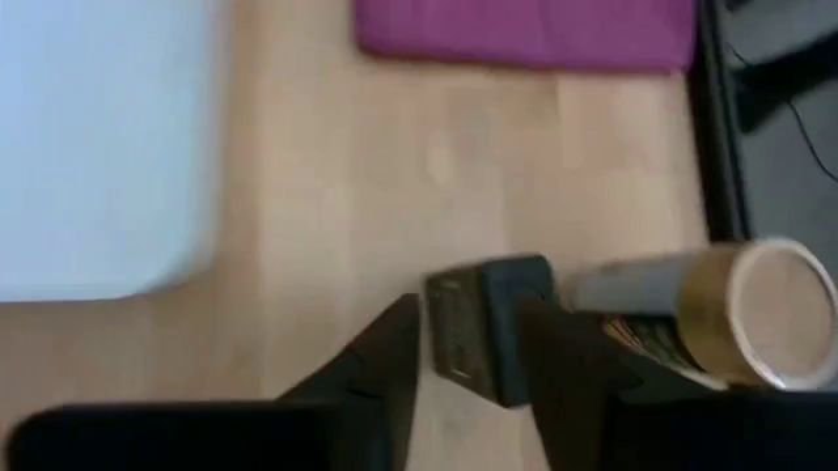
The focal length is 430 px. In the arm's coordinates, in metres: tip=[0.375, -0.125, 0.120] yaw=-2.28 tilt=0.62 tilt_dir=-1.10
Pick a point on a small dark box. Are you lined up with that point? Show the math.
Small dark box: pixel (478, 329)
Going straight down, the gripper lands at: (377, 319)
Error right in the picture ≈ 0.028 m
Error up in the picture ≈ -0.005 m
Picture right, in the arm's axes = (cos(yaw), sin(yaw)) = (cos(-2.28), sin(-2.28)) = (-0.651, -0.759)
Picture up, in the arm's axes = (-sin(yaw), cos(yaw)) = (0.759, -0.651)
Move = error right × picture right + error up × picture up = 0.028 × (-0.651, -0.759) + (-0.005) × (0.759, -0.651) = (-0.022, -0.018) m
Goal = tip + move = (0.375, -0.125) + (-0.022, -0.018) = (0.353, -0.143) m
Length of the move = √((-0.022)² + (-0.018)²) = 0.028 m
Lined up (within 0.02 m)? 0.028 ≥ 0.02, so no
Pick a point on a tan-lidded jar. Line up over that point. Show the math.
Tan-lidded jar: pixel (707, 314)
Going straight down, the gripper lands at: (377, 319)
Error right in the picture ≈ 0.110 m
Error up in the picture ≈ 0.001 m
Picture right, in the arm's axes = (cos(yaw), sin(yaw)) = (cos(-2.28), sin(-2.28)) = (-0.651, -0.759)
Picture up, in the arm's axes = (-sin(yaw), cos(yaw)) = (0.759, -0.651)
Move = error right × picture right + error up × picture up = 0.110 × (-0.651, -0.759) + 0.001 × (0.759, -0.651) = (-0.071, -0.084) m
Goal = tip + move = (0.375, -0.125) + (-0.071, -0.084) = (0.304, -0.209) m
Length of the move = √((-0.071)² + (-0.084)²) = 0.110 m
Lined up already (within 0.02 m)? 0.110 ≥ 0.02, so no
